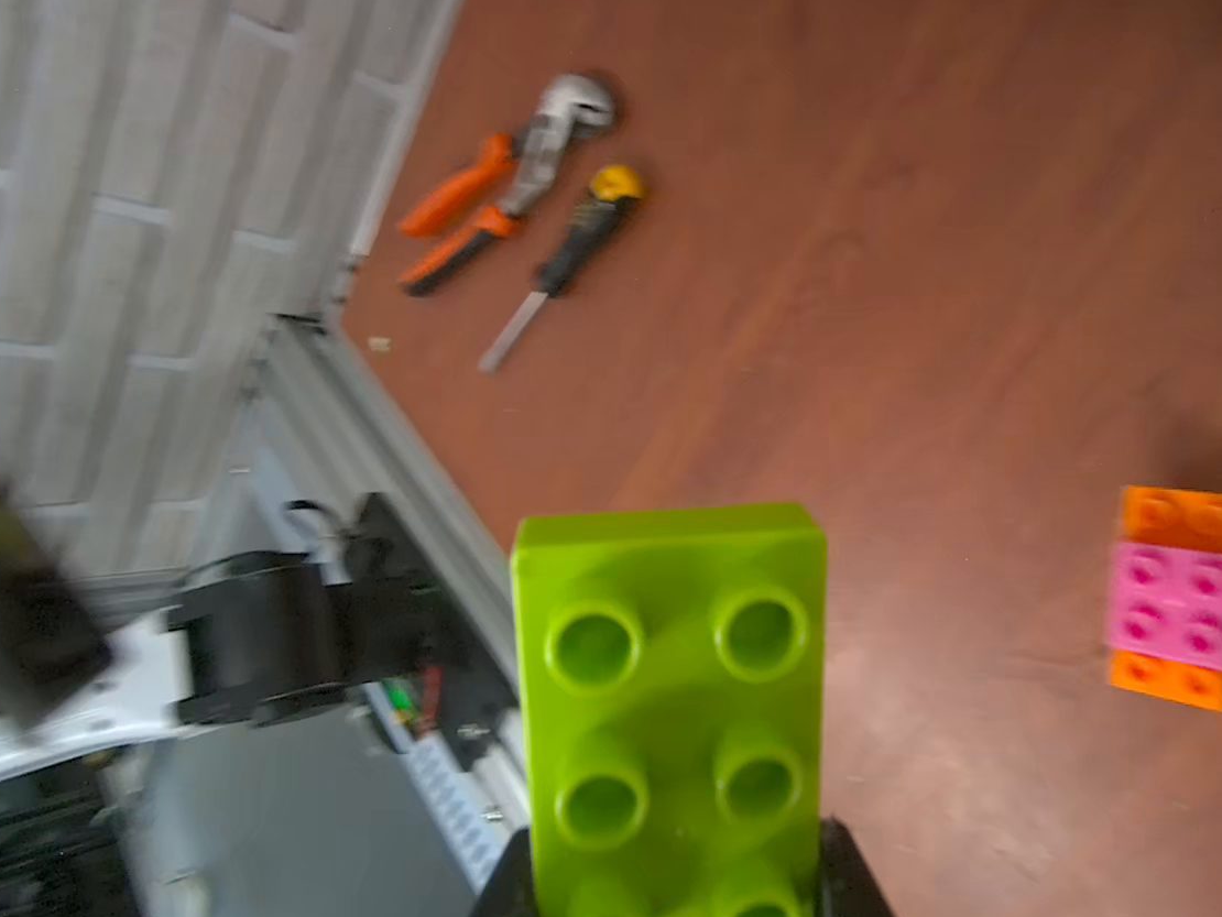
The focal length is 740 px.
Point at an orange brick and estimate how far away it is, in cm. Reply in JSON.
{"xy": [1197, 521], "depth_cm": 23.8}
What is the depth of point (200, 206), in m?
0.577
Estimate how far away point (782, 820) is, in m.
0.080
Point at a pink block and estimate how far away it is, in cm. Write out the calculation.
Pixel: (1175, 612)
Edge pixels: (1169, 659), (1185, 550)
Span in pixels = sqrt((1185 - 1169)^2 + (659 - 550)^2) = 110 px
Real span ≈ 3.2 cm
Depth = focal length * real span / span in pixels = 740 * 3.2 / 110 = 21.5 cm
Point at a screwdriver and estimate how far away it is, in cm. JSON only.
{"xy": [617, 185], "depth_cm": 41.4}
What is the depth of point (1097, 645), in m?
0.288
